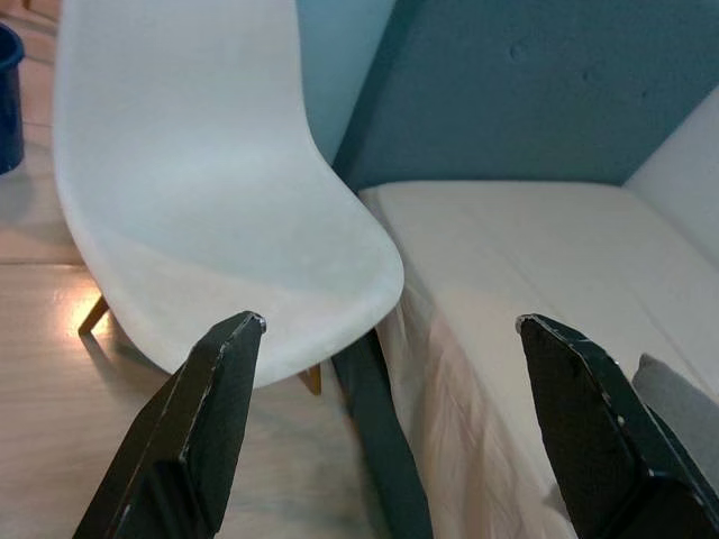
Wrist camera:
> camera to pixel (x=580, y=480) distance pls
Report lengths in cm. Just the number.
8
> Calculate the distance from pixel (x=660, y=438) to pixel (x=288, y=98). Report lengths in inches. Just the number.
30
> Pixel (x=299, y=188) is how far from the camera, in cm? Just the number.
75
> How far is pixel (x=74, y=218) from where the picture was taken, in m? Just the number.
0.54
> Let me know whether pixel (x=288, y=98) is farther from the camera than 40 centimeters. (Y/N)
Y
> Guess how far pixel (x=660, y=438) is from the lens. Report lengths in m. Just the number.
0.07
